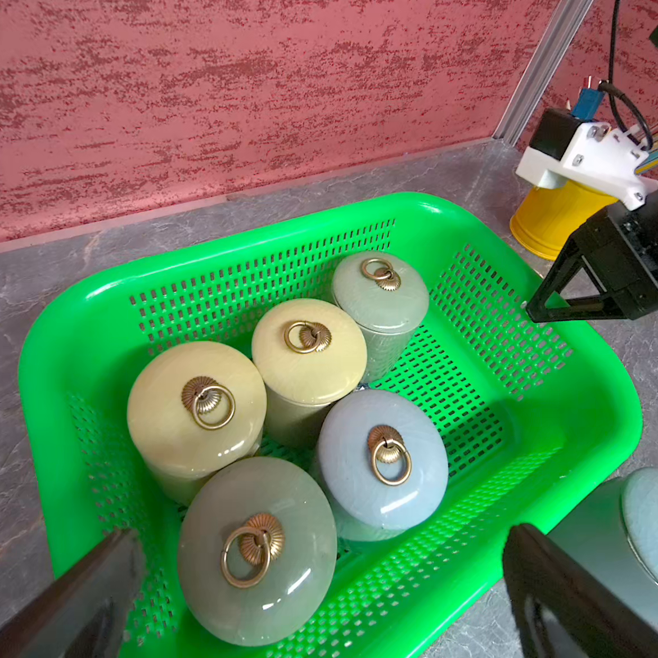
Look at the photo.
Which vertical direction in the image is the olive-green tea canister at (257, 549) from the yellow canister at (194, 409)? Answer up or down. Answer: Down
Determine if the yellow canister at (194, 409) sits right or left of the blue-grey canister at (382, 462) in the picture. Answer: Left
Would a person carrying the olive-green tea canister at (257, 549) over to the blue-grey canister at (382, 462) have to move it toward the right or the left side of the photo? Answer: Right
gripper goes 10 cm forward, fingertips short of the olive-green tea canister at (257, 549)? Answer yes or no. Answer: No
